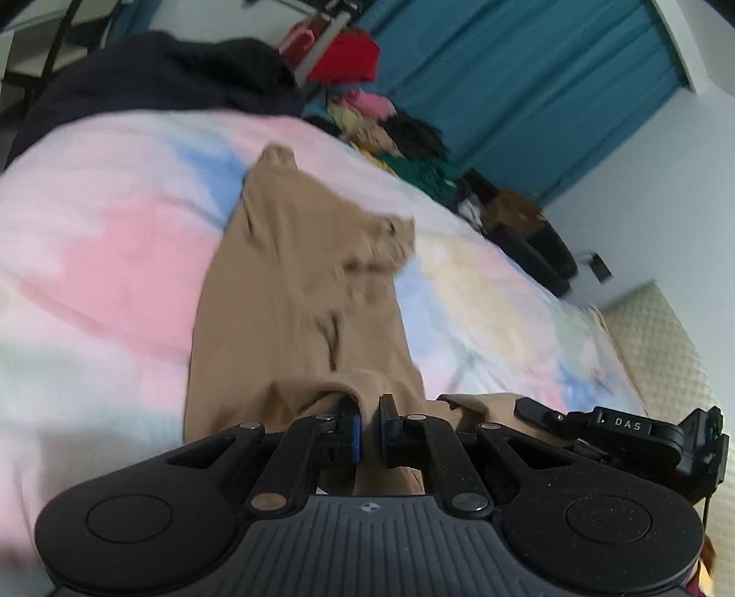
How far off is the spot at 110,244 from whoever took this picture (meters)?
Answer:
0.262 meters.
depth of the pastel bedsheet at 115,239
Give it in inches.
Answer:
10.6 inches.
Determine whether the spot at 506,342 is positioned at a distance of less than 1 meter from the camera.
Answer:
Yes.
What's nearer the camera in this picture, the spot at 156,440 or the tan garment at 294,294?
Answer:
The spot at 156,440.
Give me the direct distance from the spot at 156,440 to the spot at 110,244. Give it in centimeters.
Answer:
19.8 centimeters.
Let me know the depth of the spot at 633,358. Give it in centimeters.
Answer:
123.7 centimeters.
